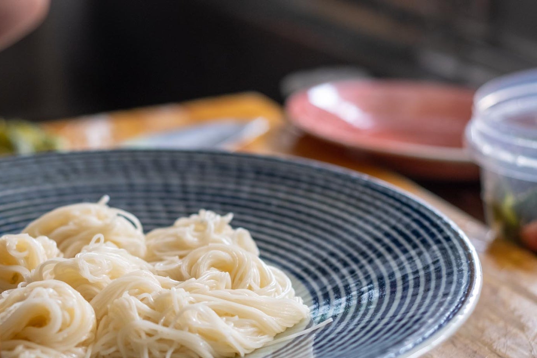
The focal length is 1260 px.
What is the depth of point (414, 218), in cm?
56.4
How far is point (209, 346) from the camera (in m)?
0.494
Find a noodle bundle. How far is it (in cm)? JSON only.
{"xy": [112, 294], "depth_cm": 51.7}
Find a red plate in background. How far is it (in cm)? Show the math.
Location: (393, 122)
Edges: (289, 99), (463, 138)
Size in the image = √((463 − 289)² + (138 − 99)²) = 178 px
Actual size ≈ 12.7 cm
Distance = focal length × actual size ÷ size in the image = 1260 × 12.7 ÷ 178 = 89.9 cm
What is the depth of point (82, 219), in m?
0.586
